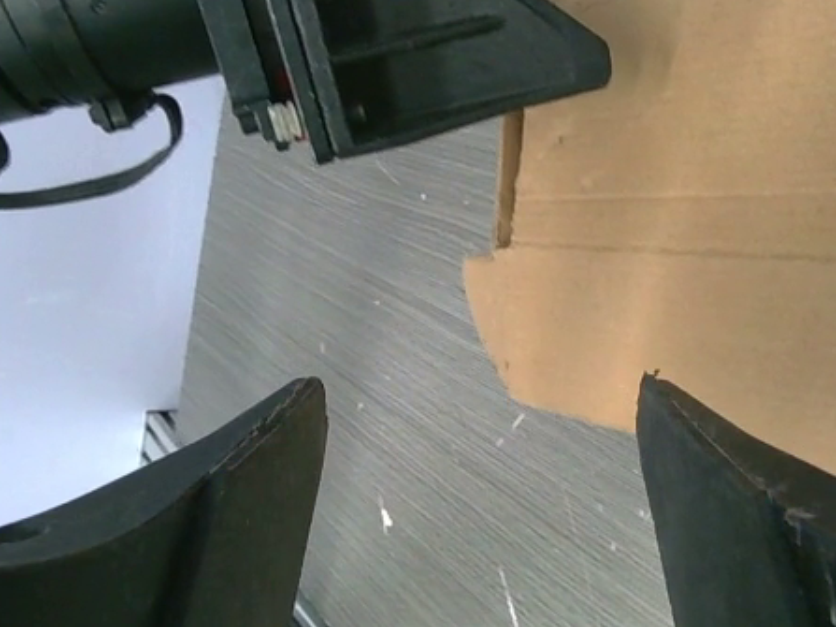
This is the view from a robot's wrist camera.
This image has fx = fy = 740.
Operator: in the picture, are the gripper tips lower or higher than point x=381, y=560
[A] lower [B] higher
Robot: B
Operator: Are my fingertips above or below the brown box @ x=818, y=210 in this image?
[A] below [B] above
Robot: A
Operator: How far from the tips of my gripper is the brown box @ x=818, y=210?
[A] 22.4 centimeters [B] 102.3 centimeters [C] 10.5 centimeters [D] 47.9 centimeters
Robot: C
